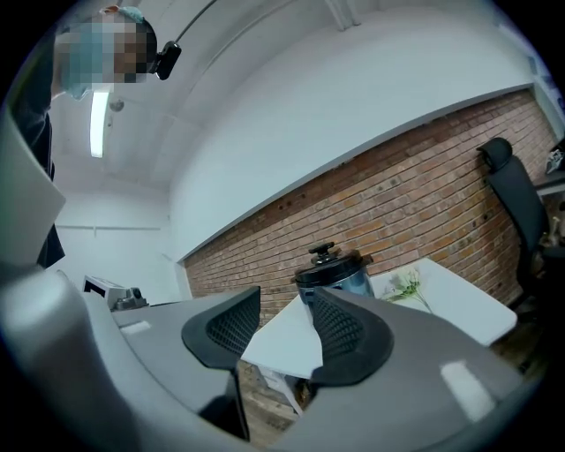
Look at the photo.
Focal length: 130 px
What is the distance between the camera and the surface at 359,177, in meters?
Around 0.70 meters.
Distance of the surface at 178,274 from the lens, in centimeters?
Around 203 centimeters.
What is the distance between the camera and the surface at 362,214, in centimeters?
Around 69 centimeters.
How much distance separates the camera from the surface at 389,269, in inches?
Around 24 inches.
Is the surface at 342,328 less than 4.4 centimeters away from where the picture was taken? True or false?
False.
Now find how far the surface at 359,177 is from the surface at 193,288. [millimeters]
Around 2724 millimeters.
